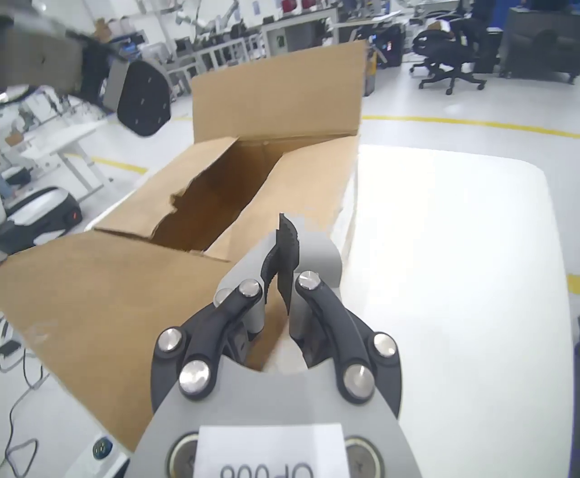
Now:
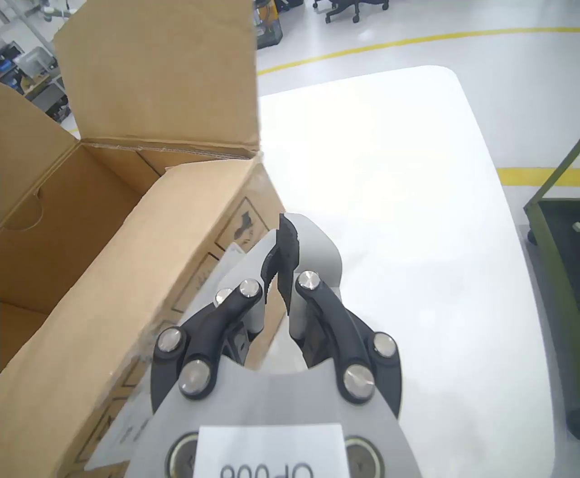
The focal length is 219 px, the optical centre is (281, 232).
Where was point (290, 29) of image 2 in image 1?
[381, 85]
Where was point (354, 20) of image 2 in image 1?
[447, 92]
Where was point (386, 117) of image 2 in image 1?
[475, 195]
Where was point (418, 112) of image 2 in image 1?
[505, 199]
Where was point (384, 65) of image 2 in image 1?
[467, 141]
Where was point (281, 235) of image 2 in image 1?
on the gripper
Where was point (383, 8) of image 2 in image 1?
[478, 88]
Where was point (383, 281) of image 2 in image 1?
[450, 329]
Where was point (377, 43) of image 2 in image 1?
[464, 118]
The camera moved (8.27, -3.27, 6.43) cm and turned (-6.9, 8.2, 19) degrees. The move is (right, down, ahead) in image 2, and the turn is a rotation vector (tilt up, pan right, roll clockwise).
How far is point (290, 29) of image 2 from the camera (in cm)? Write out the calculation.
In image 1: (381, 85)
Lens distortion: too large to triangulate
Depth by eye ≈ 231.3 cm
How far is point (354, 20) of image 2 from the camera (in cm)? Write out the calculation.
In image 1: (447, 92)
Lens distortion: too large to triangulate
Depth by eye ≈ 190.6 cm
